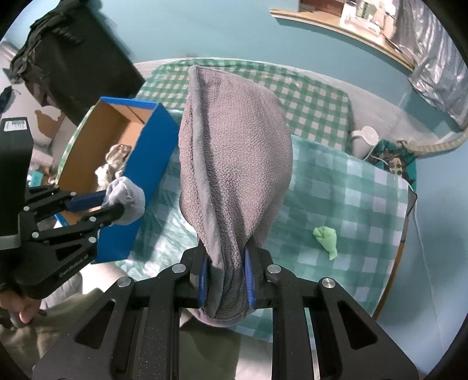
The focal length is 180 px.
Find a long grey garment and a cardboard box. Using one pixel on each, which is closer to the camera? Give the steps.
Long grey garment: pixel (234, 137), depth ≈ 11.9 cm
Cardboard box: pixel (153, 120), depth ≈ 26.8 cm
Compare the depths: 11.9 < 26.8
Closer to the camera: long grey garment
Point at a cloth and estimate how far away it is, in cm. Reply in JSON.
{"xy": [325, 235], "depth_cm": 25.5}
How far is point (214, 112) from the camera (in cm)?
12.3
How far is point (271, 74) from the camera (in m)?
0.745
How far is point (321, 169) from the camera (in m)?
0.300
